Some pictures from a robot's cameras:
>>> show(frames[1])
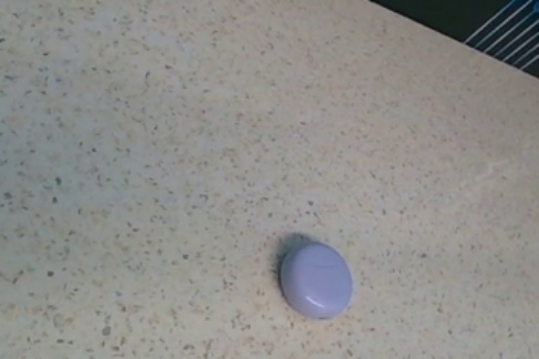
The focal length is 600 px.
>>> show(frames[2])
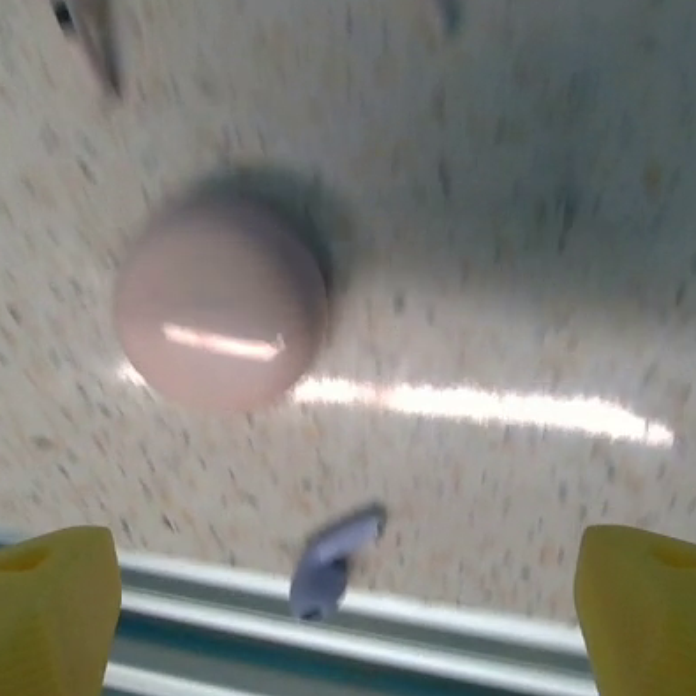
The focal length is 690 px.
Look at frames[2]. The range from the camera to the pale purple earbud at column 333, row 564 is 6.9 in.
